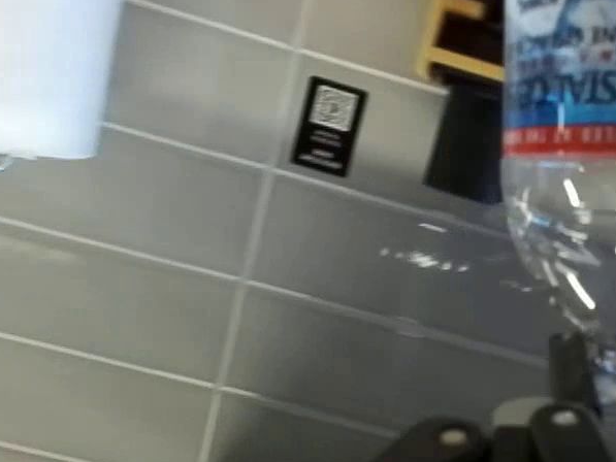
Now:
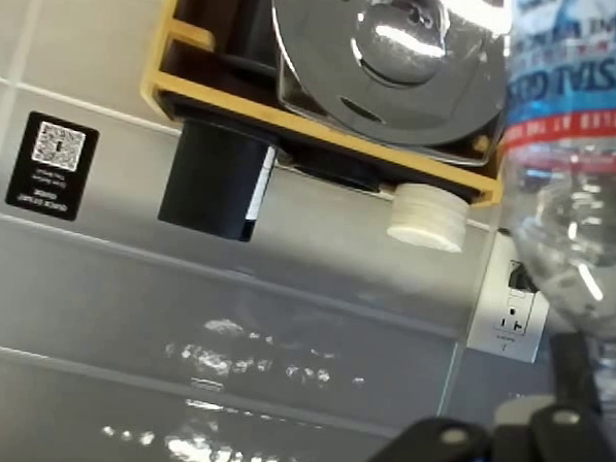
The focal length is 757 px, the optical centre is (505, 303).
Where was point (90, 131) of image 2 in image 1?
[361, 92]
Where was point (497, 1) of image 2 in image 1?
out of view
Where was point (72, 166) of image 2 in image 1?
[345, 126]
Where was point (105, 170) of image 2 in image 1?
[374, 130]
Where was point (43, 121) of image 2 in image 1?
[321, 84]
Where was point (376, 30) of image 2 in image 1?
out of view
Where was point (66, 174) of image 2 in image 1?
[340, 134]
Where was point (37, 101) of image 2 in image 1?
[318, 66]
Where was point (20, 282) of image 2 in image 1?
[302, 233]
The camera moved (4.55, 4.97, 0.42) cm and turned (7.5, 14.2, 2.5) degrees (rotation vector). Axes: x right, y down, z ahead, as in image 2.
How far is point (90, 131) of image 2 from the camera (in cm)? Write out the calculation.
In image 1: (361, 92)
Lens distortion: small
Corrected for the turn = (361, 92) rotated by (-7.5, -14.2, -2.5) degrees = (152, 194)
Shift in y = 194 − 131 = 63 px
Pixels from centre = 194 − 303 = -109 px
Depth = (focal length × move down − pixels from centre × move ahead) / shift = (757 × 4.97 − (-109) × 0.42) / 63 = (3762.29 − (-45.78)) / 63 = 3808.07 / 63 = 60.4 cm
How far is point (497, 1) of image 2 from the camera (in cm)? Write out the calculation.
In image 1: out of view, so can't triangulate
Depth ≈ 36.0 cm
